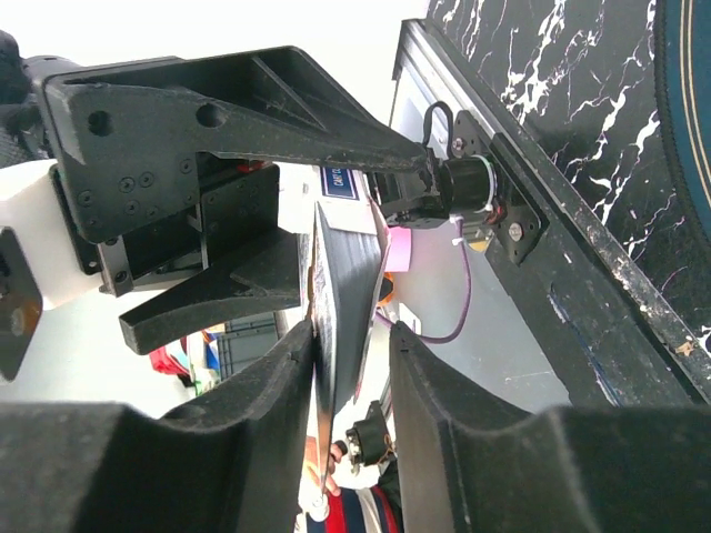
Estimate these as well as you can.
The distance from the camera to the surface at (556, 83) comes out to 0.378 m.
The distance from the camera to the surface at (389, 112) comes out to 0.771 m.
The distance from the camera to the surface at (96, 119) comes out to 0.133 m.
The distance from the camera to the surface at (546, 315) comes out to 0.443 m.
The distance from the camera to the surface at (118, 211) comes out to 0.165 m.
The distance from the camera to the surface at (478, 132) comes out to 0.503 m.
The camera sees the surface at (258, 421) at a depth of 0.066 m.
